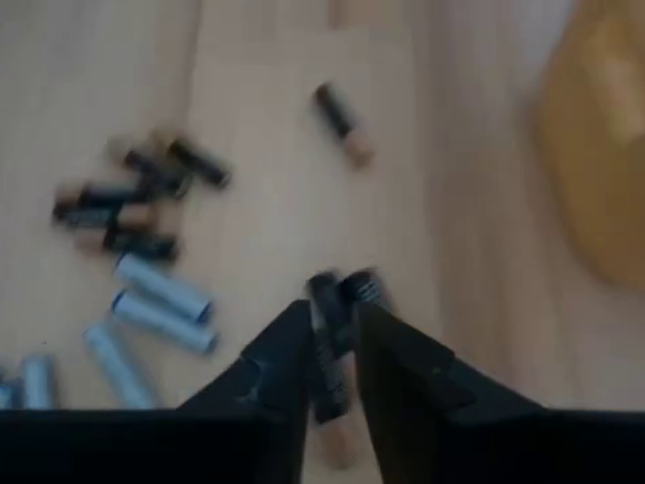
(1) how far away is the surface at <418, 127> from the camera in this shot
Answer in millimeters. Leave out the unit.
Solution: 218
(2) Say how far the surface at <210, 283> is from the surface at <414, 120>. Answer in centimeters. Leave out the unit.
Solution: 12.6
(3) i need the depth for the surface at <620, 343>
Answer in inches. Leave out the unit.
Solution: 7.2
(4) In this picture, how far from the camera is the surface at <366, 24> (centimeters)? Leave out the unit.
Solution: 24.3
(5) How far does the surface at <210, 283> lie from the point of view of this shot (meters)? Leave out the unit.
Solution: 0.183
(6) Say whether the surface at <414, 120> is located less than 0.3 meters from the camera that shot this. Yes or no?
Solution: Yes.
